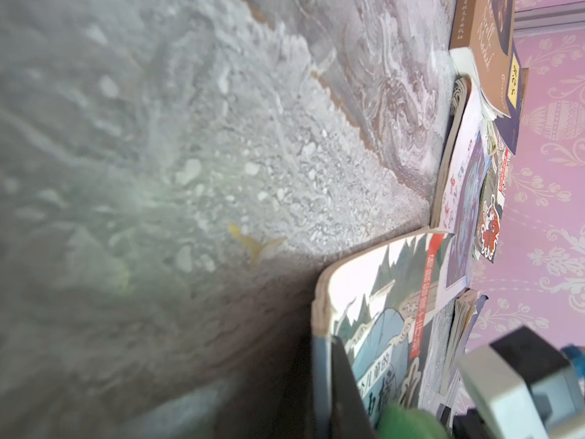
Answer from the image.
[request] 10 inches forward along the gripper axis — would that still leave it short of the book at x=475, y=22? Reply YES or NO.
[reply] NO.
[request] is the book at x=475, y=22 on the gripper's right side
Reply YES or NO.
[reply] YES.
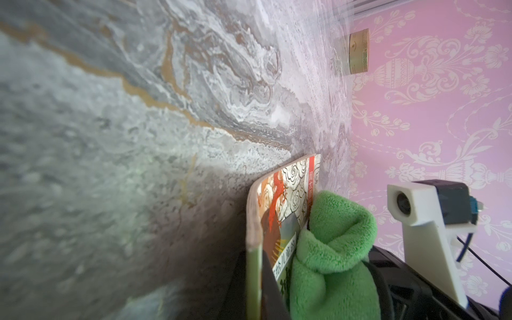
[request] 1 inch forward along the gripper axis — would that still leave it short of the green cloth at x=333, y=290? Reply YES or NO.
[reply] NO.
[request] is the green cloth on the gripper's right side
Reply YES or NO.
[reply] YES.
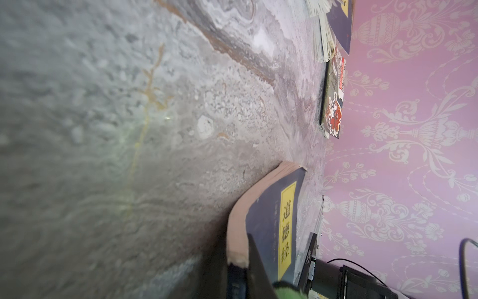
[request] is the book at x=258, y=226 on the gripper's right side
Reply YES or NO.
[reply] YES.
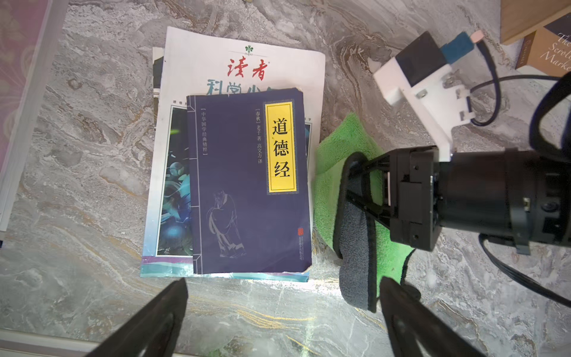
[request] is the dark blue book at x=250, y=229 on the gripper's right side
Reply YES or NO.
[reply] NO.
